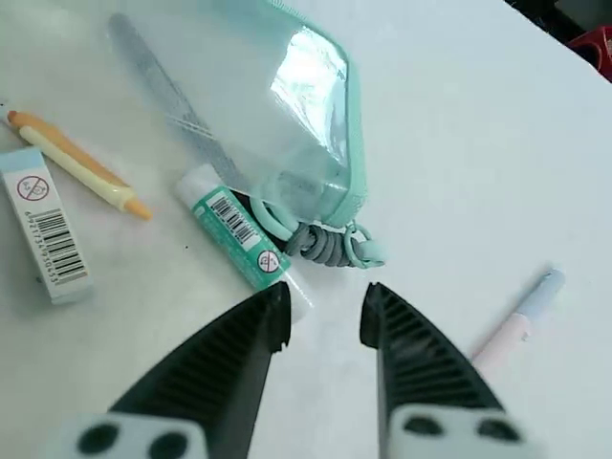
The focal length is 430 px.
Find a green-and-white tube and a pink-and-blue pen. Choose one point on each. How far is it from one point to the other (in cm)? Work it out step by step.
Green-and-white tube: at (240, 234), depth ≈ 18.8 cm
Pink-and-blue pen: at (516, 326), depth ≈ 25.8 cm
Gap across the image ≈ 16.2 cm
Depth gap = 25.8 − 18.8 = 7.0 cm
Straight-line distance = √(gap across the image² + depth gap²) = √(16.2² + 7.0²) = 17.6 cm
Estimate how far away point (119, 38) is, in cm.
21.6
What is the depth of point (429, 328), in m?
0.110
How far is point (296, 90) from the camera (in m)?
0.256
